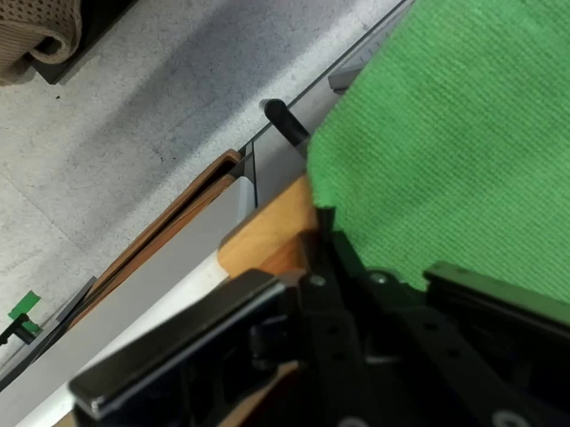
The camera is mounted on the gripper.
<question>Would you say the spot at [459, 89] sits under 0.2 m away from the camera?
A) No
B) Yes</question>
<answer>B)</answer>
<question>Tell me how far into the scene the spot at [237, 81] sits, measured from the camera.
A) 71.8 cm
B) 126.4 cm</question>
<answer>A)</answer>
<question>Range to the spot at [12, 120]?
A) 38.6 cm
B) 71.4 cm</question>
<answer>B)</answer>
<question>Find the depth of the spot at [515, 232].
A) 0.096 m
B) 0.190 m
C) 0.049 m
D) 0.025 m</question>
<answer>B)</answer>
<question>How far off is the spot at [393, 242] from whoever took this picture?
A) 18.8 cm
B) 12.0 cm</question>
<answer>A)</answer>
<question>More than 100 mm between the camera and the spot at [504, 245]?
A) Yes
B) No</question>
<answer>A)</answer>
